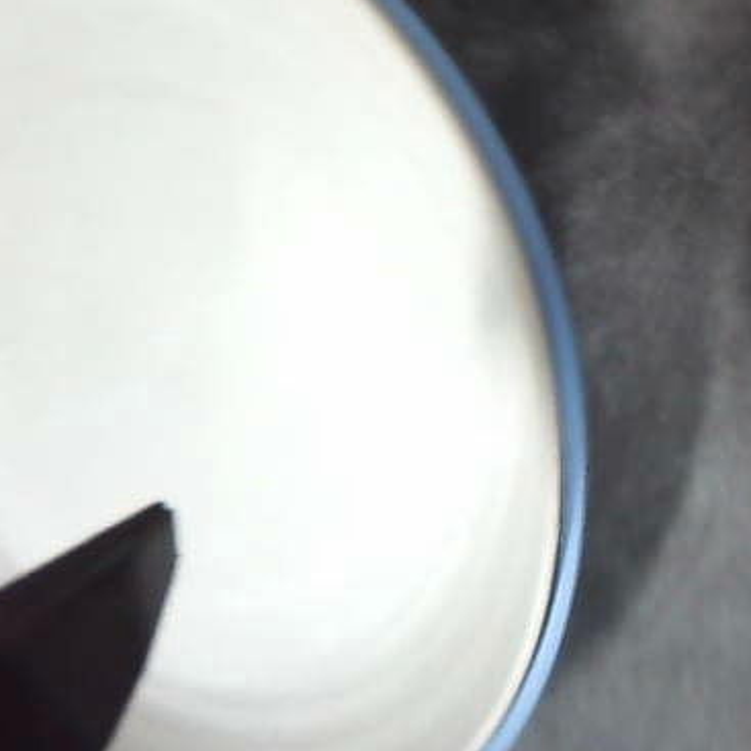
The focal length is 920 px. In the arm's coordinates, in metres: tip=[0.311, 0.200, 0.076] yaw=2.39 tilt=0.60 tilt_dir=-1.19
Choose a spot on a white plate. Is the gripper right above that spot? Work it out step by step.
White plate: at (170, 291)
Spot straight below the gripper: (632, 448)
Gap right in the image ≈ -0.095 m
Gap up in the image ≈ 0.023 m
Image right, in the arm's axes = (cos(yaw), sin(yaw)) = (cos(2.39), sin(2.39)) = (-0.731, 0.683)
Image up, in the arm's axes = (-sin(yaw), cos(yaw)) = (-0.683, -0.731)
Move = gap right * image right + gap up * image up = -0.095 * (-0.731, 0.683) + 0.023 * (-0.683, -0.731) = (0.054, -0.082) m
Target = tip + move = (0.311, 0.200) + (0.054, -0.082) = (0.365, 0.118) m
Distance to move = sqrt(0.054^2 + (-0.082)^2) = 0.098 m
Lined up (within 0.02 m)? 0.098 >= 0.02, so no
